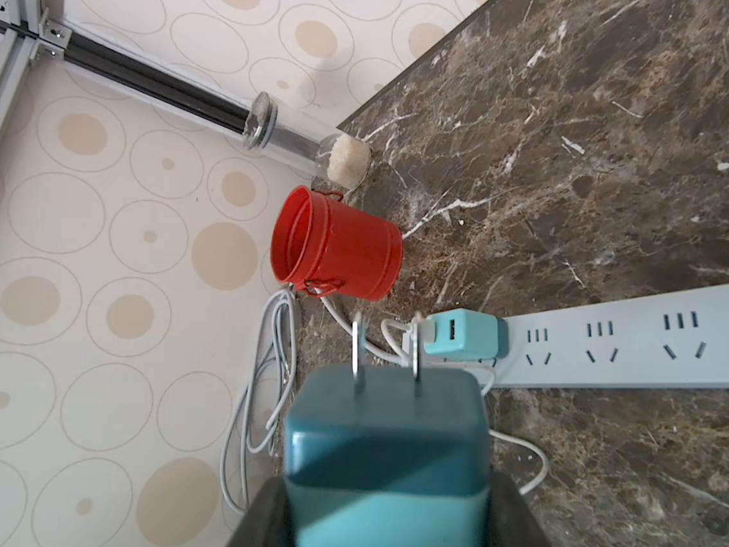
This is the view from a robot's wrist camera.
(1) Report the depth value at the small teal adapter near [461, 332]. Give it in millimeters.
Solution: ~276 mm
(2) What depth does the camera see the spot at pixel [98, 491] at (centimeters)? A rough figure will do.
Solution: ~59 cm
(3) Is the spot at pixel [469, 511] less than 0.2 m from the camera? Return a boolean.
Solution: True
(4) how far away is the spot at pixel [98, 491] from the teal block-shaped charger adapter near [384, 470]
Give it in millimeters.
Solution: ~648 mm
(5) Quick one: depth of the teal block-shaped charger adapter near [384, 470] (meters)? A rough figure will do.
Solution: ~0.08 m
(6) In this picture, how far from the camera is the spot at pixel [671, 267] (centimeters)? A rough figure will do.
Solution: ~25 cm
